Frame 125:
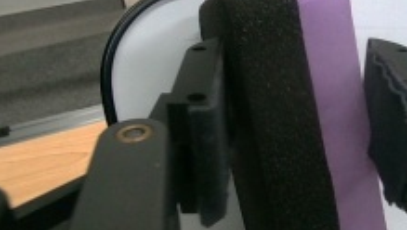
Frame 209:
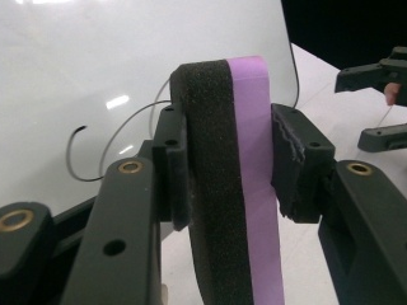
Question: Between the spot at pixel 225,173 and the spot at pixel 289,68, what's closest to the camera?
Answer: the spot at pixel 225,173

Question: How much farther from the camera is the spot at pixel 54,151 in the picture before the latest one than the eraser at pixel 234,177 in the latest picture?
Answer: 33.6 cm

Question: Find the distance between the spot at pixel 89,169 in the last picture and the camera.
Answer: 16.2 cm

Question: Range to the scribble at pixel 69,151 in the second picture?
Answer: 15.4 cm

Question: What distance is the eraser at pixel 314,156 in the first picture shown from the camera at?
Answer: 10.2 cm

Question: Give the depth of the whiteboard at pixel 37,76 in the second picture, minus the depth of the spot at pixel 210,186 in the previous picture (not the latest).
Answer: 5.8 cm

